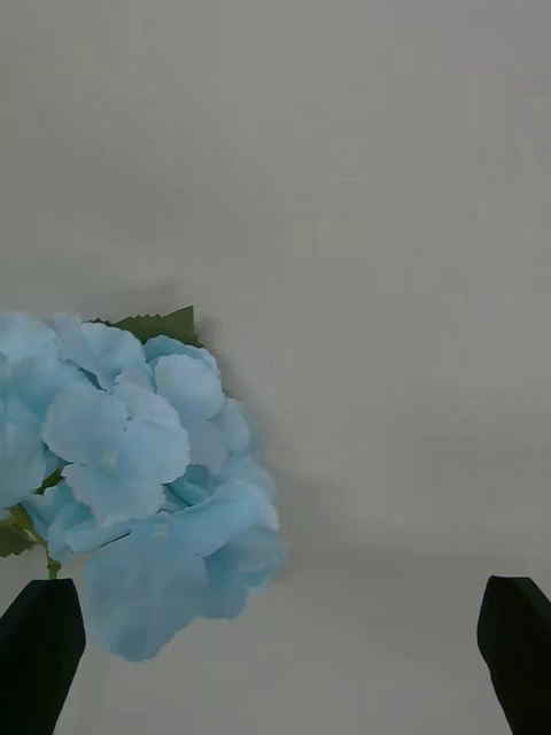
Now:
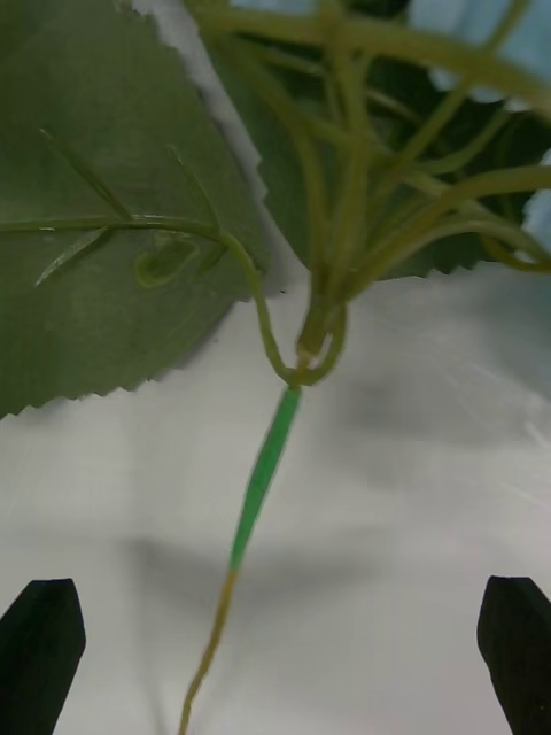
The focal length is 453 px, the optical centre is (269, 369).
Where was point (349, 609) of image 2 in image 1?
[147, 663]
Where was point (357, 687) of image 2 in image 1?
[164, 714]
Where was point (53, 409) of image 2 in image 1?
out of view
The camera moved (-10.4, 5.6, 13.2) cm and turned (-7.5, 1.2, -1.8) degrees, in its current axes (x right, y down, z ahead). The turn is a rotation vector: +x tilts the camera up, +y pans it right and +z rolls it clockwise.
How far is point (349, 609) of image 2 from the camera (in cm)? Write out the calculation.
Same point in image 1: (147, 663)
Lens distortion: small
Corrected for the turn = (147, 663) rotated by (7.5, -1.2, 1.8) degrees = (138, 583)
Shift in x = 138 - 349 = -211 px
Pixels from centre = 138 - 269 = -131 px
Depth = (focal length * move right - pixels from centre * move ahead) / shift = (453 * (-10.4) - (-131) * 13.2) / (-211) = (-4711.2 - (-1729.2)) / (-211) = -2982 / (-211) = 14.1 cm
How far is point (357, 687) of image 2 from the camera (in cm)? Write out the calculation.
Same point in image 1: (164, 714)
Lens distortion: too large to triangulate
Depth by eye ~ 15.5 cm
